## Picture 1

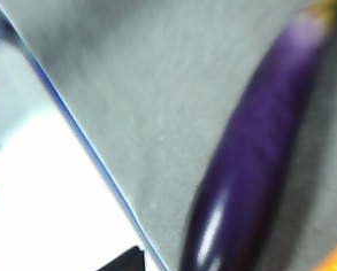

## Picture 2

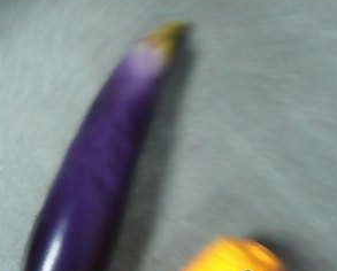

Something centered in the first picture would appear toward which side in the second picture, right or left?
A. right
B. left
B
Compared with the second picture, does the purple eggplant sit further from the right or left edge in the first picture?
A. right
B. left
B
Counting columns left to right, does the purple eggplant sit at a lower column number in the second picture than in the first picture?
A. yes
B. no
A
